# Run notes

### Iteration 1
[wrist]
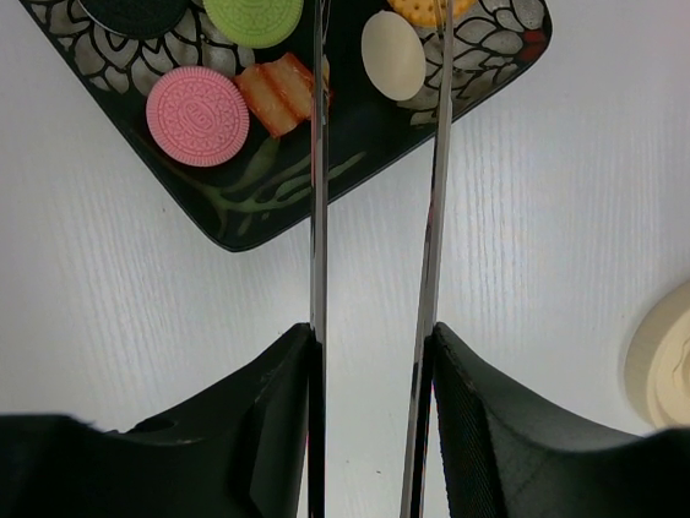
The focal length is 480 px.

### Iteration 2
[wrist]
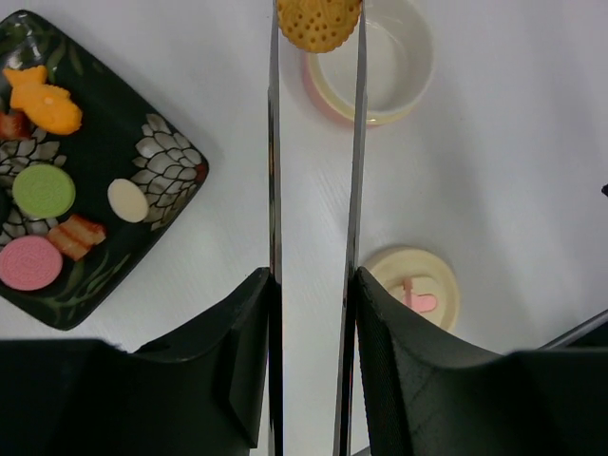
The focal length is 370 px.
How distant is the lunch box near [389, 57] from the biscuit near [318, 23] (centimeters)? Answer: Roughly 17.0 centimeters.
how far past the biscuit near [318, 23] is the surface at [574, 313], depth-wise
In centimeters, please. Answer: Roughly 23.2 centimeters.
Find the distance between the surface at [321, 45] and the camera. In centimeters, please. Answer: Roughly 21.0 centimeters.
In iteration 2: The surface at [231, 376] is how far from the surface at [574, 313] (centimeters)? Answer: Roughly 49.9 centimeters.
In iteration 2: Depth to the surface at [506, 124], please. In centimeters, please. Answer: Roughly 40.4 centimeters.
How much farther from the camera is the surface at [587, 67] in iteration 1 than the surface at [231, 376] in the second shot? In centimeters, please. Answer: 17.4 centimeters.
